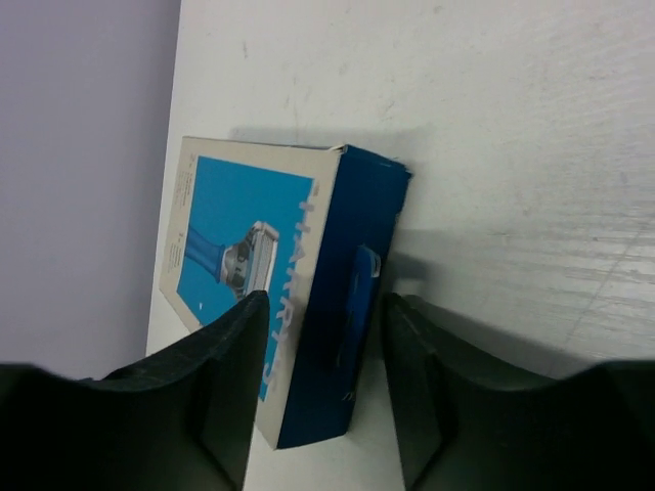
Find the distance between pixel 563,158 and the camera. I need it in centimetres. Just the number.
10.8
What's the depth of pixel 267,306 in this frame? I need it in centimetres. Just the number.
14.5
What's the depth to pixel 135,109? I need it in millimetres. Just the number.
470
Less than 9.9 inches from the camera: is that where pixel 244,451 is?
yes
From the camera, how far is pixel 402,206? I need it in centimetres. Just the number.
15.4
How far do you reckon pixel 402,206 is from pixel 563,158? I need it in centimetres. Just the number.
5.8
